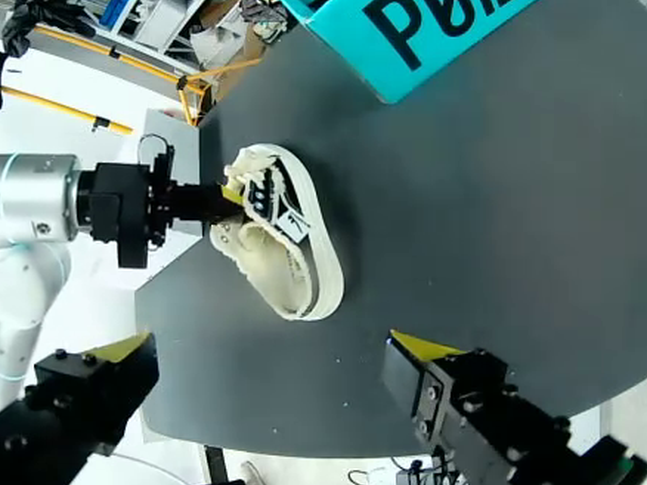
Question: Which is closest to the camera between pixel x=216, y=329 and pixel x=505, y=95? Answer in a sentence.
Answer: The nearer to the camera, of pixel x=216, y=329 and pixel x=505, y=95, is pixel x=505, y=95.

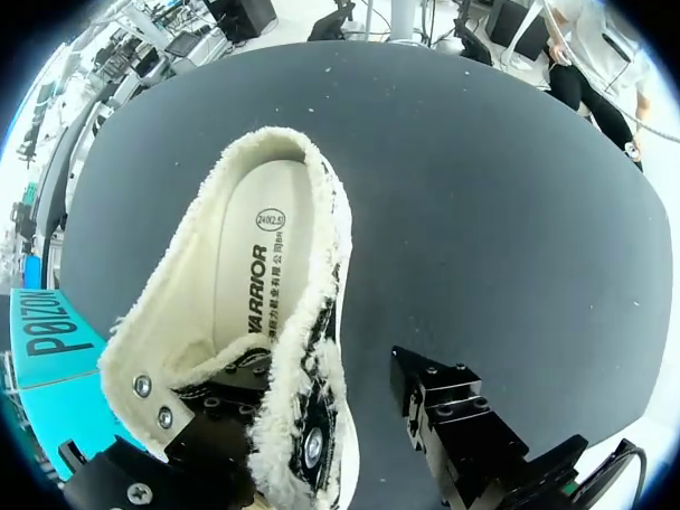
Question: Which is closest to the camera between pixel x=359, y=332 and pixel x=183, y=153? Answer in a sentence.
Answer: The nearer to the camera, of pixel x=359, y=332 and pixel x=183, y=153, is pixel x=359, y=332.

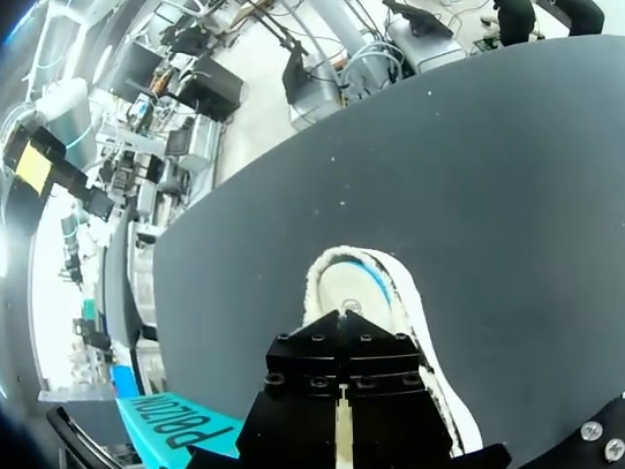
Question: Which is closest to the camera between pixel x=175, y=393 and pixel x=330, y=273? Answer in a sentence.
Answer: The nearer to the camera, of pixel x=175, y=393 and pixel x=330, y=273, is pixel x=330, y=273.

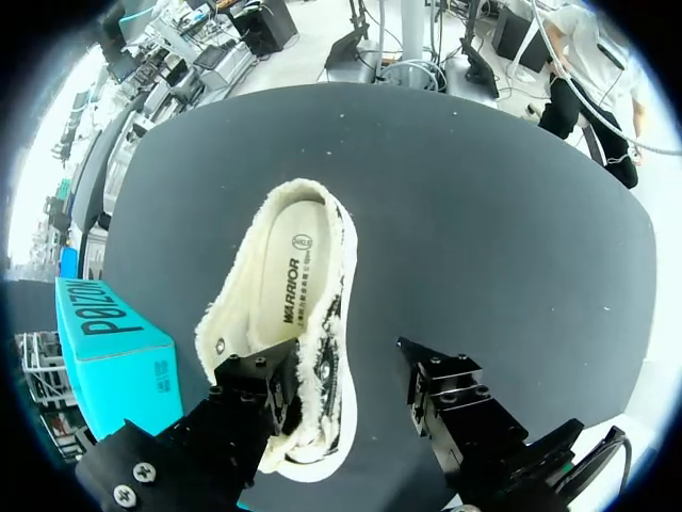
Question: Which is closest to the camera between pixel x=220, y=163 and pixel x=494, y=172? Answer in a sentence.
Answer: The nearer to the camera, of pixel x=220, y=163 and pixel x=494, y=172, is pixel x=494, y=172.

